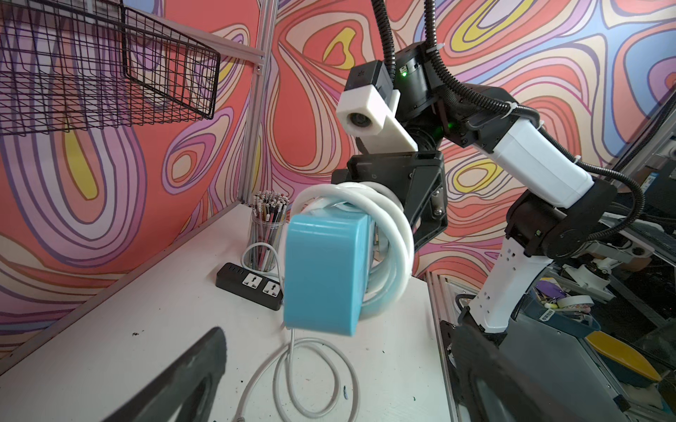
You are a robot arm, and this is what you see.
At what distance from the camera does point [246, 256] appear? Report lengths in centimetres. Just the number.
60.9

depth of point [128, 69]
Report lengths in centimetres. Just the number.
38.2

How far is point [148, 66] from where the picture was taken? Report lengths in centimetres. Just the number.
42.0

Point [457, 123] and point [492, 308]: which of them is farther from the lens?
point [492, 308]

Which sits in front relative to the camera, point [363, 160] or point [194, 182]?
point [363, 160]

